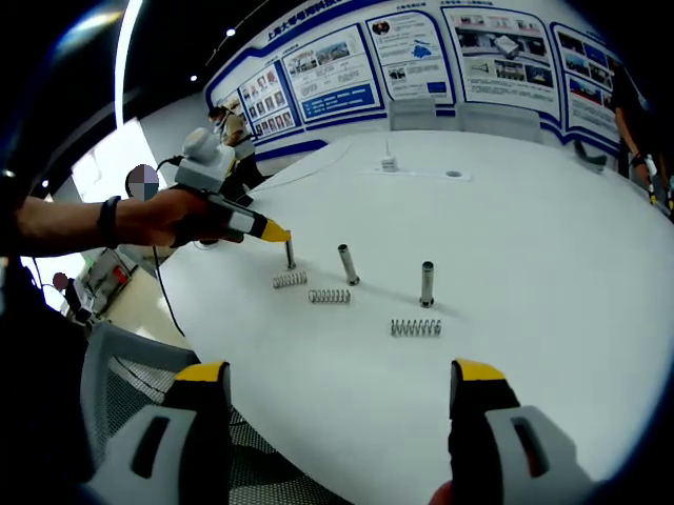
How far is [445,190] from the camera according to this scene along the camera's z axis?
0.41 meters

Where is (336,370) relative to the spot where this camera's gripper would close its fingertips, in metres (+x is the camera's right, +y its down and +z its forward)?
(-0.009, 0.049, 0.077)

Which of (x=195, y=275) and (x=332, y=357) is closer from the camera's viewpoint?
(x=332, y=357)

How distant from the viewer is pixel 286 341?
0.24 metres

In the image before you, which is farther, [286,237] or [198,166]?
[286,237]

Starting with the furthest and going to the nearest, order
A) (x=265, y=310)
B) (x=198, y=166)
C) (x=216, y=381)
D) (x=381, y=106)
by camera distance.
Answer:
(x=381, y=106) > (x=265, y=310) > (x=198, y=166) > (x=216, y=381)

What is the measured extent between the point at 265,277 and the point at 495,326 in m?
0.33

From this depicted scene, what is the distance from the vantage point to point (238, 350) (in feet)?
0.81

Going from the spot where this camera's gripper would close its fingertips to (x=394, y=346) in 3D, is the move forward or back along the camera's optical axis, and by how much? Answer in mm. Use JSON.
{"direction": "forward", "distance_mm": 82}

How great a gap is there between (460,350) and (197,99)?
213.16 inches

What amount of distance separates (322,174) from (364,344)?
0.58m

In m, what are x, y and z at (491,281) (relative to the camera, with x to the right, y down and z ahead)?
(0.183, 0.026, 0.226)

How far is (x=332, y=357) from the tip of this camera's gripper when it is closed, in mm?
100

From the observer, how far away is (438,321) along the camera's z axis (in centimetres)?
20.2

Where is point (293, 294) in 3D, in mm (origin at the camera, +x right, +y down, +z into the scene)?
(-67, 47, 303)

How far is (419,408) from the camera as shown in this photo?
15.2 cm

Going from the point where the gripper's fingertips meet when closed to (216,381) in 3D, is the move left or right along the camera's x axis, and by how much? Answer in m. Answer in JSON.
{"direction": "left", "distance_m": 0.061}

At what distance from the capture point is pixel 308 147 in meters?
2.85

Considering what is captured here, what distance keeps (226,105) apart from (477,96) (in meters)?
4.02

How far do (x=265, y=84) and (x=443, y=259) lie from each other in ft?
11.42

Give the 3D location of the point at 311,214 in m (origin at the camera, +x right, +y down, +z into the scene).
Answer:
(-0.066, -0.101, 0.473)

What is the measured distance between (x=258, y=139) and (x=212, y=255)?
3.60m

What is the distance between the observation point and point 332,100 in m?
2.11

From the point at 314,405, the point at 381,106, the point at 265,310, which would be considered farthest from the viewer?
the point at 381,106

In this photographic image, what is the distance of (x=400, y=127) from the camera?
1.70 m

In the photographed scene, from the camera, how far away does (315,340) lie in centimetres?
23.6

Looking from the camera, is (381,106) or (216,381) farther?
(381,106)
